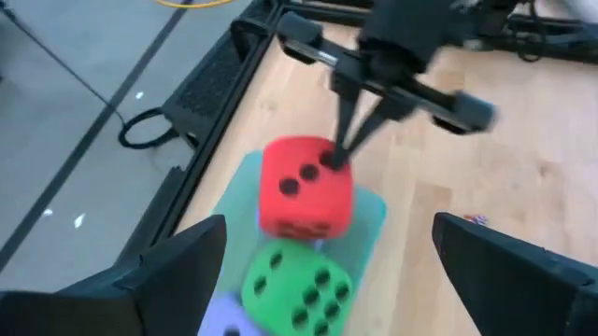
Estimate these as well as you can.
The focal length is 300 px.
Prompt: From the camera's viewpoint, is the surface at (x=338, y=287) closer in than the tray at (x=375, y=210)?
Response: yes

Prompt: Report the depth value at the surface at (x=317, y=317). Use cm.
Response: about 28.3 centimeters

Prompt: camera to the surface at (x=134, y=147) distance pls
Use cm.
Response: about 137.3 centimeters

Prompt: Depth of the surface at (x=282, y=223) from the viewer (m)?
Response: about 0.278 meters

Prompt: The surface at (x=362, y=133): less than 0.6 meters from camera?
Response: yes

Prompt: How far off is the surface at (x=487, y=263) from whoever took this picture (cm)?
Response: about 8.0 centimeters

